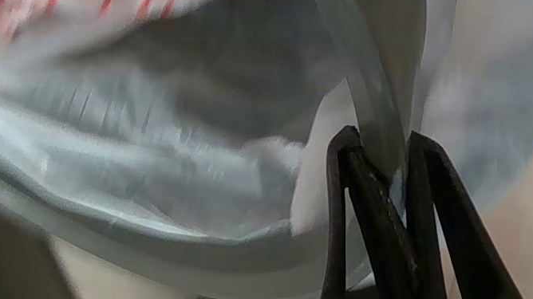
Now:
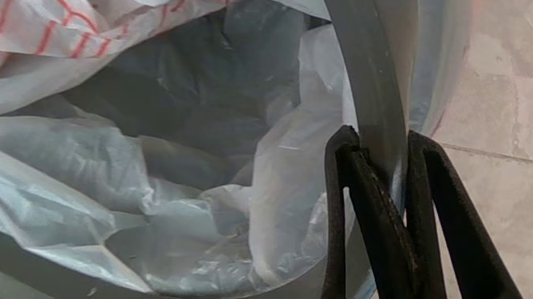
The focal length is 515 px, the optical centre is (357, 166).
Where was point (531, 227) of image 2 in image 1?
out of view
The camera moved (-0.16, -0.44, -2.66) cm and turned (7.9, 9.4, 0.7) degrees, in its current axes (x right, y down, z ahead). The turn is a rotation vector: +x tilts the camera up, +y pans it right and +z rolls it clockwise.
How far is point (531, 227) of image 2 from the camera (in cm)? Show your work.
In image 1: out of view, so can't triangulate
Estimated depth ≈ 47.8 cm
